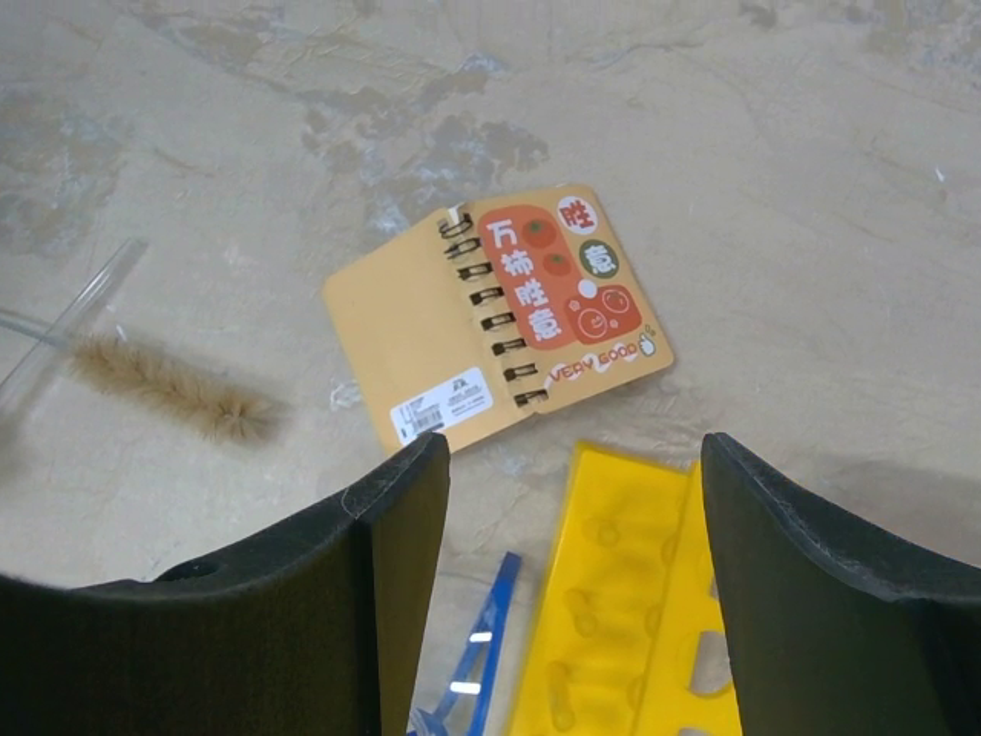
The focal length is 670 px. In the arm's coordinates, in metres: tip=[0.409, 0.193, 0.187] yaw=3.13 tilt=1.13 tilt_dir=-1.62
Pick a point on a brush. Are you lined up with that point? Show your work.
Brush: pixel (127, 368)
Spot straight below the gripper: (551, 494)
Gap right in the image ≈ -0.199 m
Gap up in the image ≈ 0.057 m
Image right, in the arm's axes = (cos(yaw), sin(yaw)) = (cos(3.13), sin(3.13)) = (-1.000, 0.012)
Image up, in the arm's axes = (-sin(yaw), cos(yaw)) = (-0.012, -1.000)
Move = gap right × image right + gap up × image up = -0.199 × (-1.000, 0.012) + 0.057 × (-0.012, -1.000) = (0.198, -0.059) m
Goal = tip + move = (0.409, 0.193) + (0.198, -0.059) = (0.607, 0.134) m
Distance to move = √(0.198² + (-0.059)²) = 0.207 m
Lined up (within 0.02 m)? 0.207 ≥ 0.02, so no
